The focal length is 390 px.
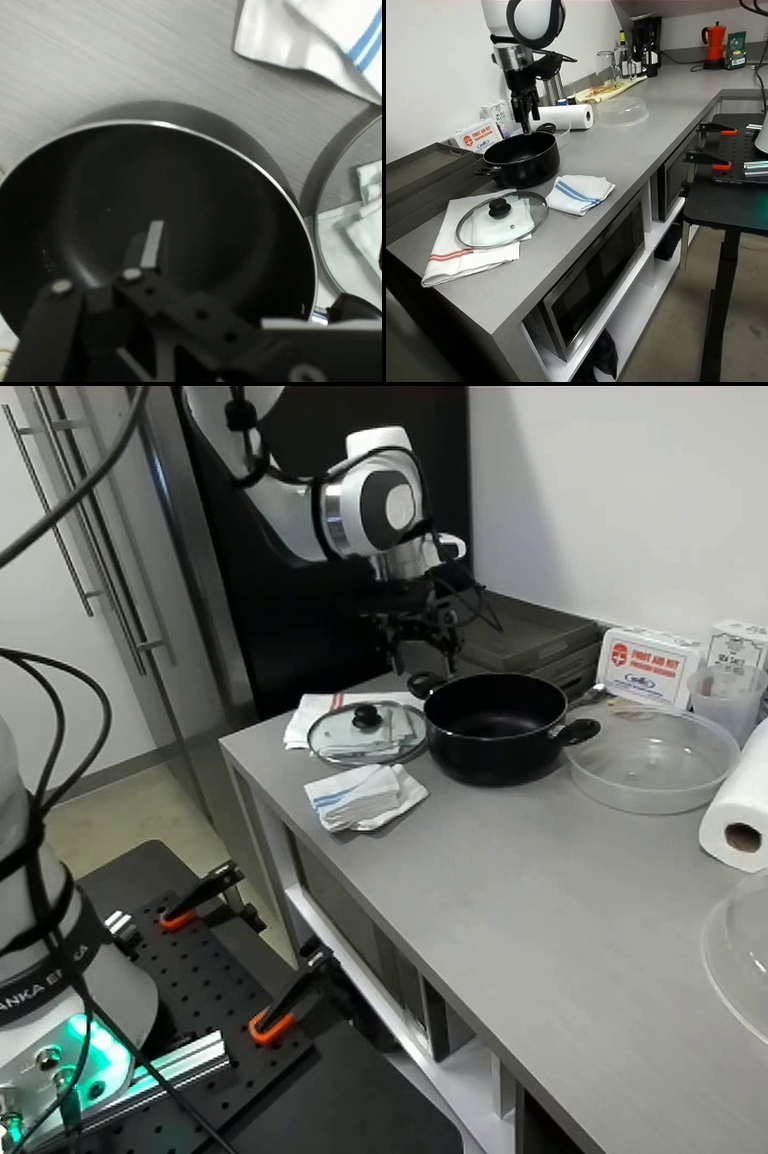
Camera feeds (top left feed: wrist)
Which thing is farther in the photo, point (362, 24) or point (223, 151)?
point (223, 151)

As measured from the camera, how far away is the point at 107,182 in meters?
0.366

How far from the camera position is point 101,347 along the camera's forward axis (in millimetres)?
115

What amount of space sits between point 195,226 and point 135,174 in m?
0.076

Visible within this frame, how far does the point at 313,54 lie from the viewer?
270 mm

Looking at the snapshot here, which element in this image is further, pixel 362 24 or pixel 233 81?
pixel 233 81

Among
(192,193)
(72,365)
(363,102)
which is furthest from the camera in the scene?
(192,193)

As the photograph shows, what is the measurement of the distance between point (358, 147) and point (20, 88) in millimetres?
297

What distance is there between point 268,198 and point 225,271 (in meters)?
0.092

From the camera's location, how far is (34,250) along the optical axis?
1.173 ft

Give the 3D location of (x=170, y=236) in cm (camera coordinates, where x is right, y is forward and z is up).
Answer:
(-2.0, 38.1, -4.5)

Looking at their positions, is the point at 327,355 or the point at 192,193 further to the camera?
the point at 192,193

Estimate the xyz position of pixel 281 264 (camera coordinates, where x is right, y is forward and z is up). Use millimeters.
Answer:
(80, 342, -66)

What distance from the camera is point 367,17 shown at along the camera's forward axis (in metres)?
0.260

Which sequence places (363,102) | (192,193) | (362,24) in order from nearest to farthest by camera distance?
(362,24) → (363,102) → (192,193)

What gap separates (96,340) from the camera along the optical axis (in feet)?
0.371

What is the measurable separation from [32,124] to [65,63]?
0.219ft

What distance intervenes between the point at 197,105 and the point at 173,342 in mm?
263

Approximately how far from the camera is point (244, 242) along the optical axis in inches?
14.56

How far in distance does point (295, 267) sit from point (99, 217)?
0.189 meters

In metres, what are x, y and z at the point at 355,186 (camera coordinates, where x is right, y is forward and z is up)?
(0.146, 0.343, 0.004)

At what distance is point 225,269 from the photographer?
15.14 inches

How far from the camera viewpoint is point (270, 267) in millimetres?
358
